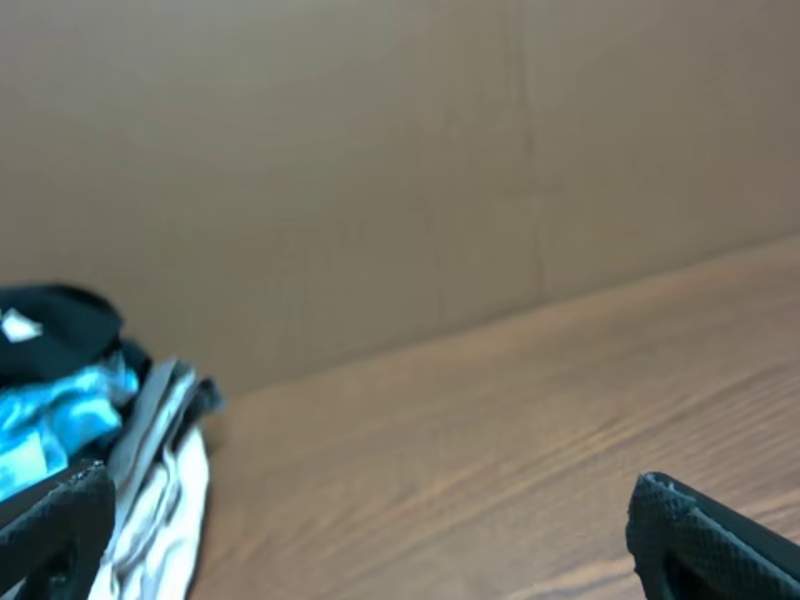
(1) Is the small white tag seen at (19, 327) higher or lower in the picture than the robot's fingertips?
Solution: In the picture, the small white tag seen at (19, 327) appears higher than the robot's fingertips.
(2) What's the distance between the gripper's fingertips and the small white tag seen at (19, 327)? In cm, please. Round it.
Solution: About 36 cm from the small white tag seen at (19, 327).
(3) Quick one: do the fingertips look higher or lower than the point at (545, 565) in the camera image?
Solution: The fingertips are higher in the camera image.
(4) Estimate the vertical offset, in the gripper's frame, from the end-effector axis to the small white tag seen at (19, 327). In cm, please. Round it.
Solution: The gripper's vertical error to the small white tag seen at (19, 327), expressed in its own frame, is 10 cm down.
